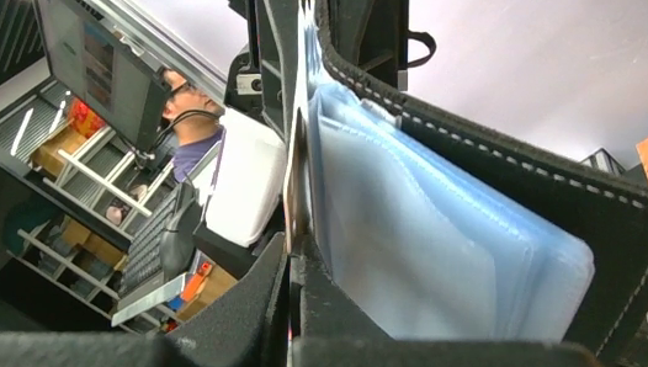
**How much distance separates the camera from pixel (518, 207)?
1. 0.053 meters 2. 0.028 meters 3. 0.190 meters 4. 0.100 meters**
4.

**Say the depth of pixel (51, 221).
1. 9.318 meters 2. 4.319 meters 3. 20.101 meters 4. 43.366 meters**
2.

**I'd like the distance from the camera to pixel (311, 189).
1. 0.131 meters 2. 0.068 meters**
1.

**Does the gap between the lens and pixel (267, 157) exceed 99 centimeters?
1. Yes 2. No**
2.

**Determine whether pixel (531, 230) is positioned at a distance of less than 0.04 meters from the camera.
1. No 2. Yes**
1.

